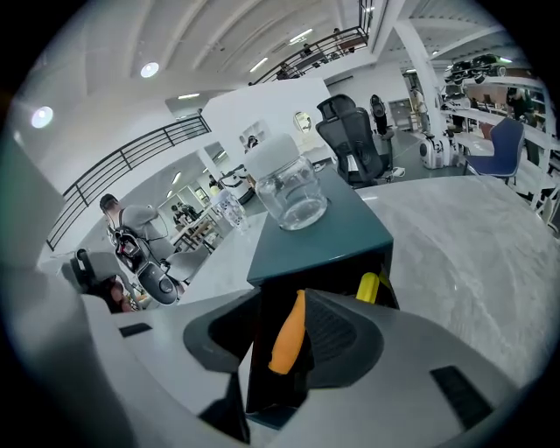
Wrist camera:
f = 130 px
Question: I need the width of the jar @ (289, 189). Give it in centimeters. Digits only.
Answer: 7.0

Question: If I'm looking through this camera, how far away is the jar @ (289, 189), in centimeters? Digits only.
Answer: 13.7

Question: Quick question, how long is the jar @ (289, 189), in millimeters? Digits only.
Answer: 105

